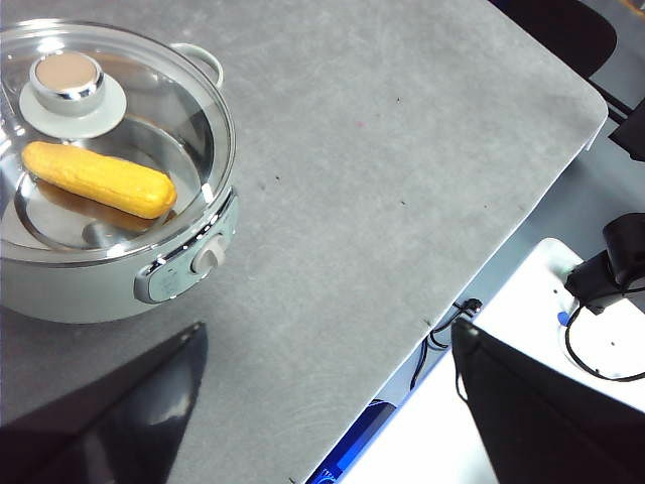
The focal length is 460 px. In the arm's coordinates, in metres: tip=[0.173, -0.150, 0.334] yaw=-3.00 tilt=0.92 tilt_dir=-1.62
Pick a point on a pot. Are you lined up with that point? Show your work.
Pot: at (100, 293)
Where the gripper would land if lowered straight down: (242, 460)
Error right in the picture ≈ -0.124 m
Error up in the picture ≈ 0.105 m
Picture right, in the arm's axes = (cos(yaw), sin(yaw)) = (cos(-3.00), sin(-3.00)) = (-0.990, -0.141)
Picture up, in the arm's axes = (-sin(yaw), cos(yaw)) = (0.141, -0.990)
Move = error right × picture right + error up × picture up = -0.124 × (-0.990, -0.141) + 0.105 × (0.141, -0.990) = (0.138, -0.086) m
Target = tip + move = (0.173, -0.150) + (0.138, -0.086) = (0.311, -0.236) m
Length of the move = √(0.138² + (-0.086)²) = 0.163 m
Lined up (within 0.02 m)? 0.163 ≥ 0.02, so no
